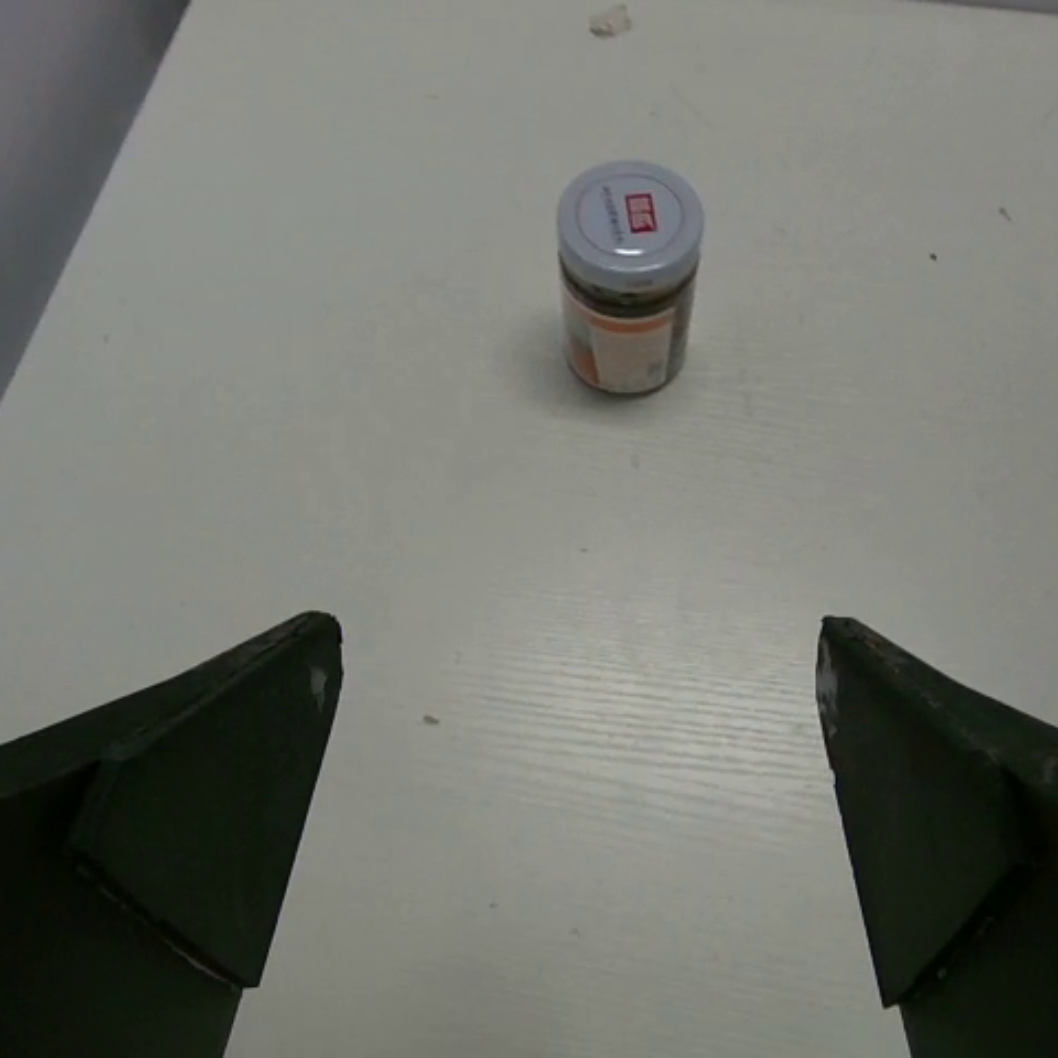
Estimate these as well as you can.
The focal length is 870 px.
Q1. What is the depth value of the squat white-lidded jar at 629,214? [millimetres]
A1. about 357 millimetres

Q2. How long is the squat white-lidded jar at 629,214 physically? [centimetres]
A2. about 10.6 centimetres

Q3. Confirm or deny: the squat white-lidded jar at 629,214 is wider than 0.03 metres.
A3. yep

